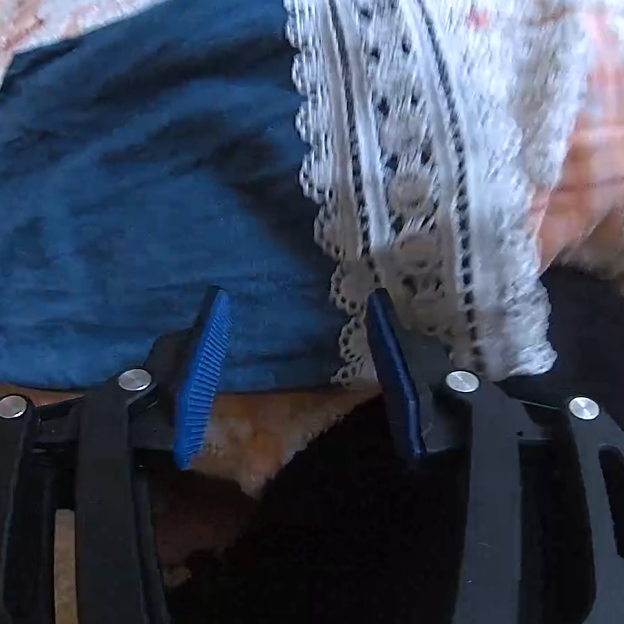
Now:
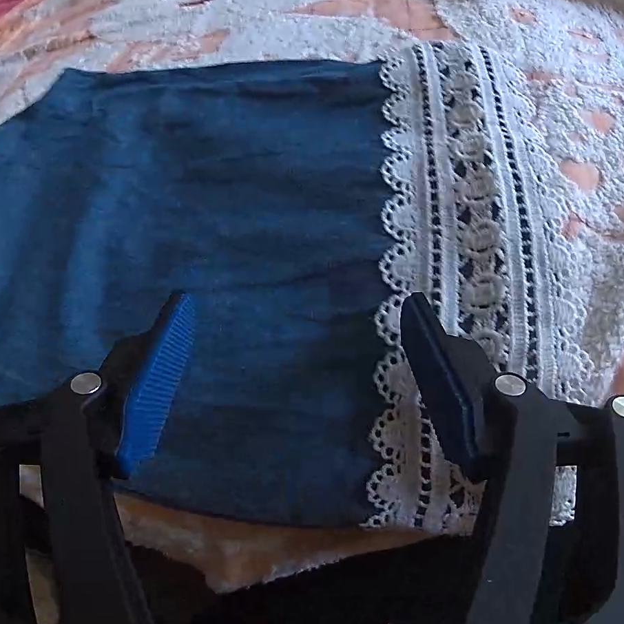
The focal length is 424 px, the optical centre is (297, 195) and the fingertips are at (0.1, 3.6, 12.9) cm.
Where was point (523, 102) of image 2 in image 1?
out of view
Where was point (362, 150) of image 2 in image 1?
[264, 18]
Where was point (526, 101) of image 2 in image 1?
out of view
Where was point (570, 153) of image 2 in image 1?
out of view
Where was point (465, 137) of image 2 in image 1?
out of view
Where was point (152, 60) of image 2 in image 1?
[95, 18]
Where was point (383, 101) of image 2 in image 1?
out of view
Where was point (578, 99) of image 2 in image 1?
out of view
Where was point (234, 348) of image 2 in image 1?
[187, 230]
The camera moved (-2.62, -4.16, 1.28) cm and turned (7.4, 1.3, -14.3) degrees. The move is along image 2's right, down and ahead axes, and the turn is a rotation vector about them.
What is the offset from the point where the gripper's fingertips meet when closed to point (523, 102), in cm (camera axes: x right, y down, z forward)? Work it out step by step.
Match in image 1: out of view, so can't triangulate
Estimated depth ~ 19.6 cm
Right of the camera ~ 11.9 cm
Down from the camera ~ -4.9 cm
From the fingertips = (right, down, depth) - fingertips = (11.9, -4.9, 19.6) - (0.1, 3.6, 12.9) = (11.8, -8.5, 6.7) cm
Is that point where the fingertips would close? no
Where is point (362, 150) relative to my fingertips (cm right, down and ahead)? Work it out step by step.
Match in image 1: (264, 18)
Lens distortion: too large to triangulate
Estimated depth ~ 17.2 cm
Right of the camera = (x - centre x) * depth / focal length = (362 - 297) * 17.2 / 424 = 2.6 cm
Down from the camera = (y - centre y) * depth / focal length = (150 - 195) * 17.2 / 424 = -1.8 cm
From the fingertips = (right, down, depth) - fingertips = (2.6, -1.8, 17.2) - (0.1, 3.6, 12.9) = (2.5, -5.4, 4.3) cm
Is that point where the fingertips would close? no
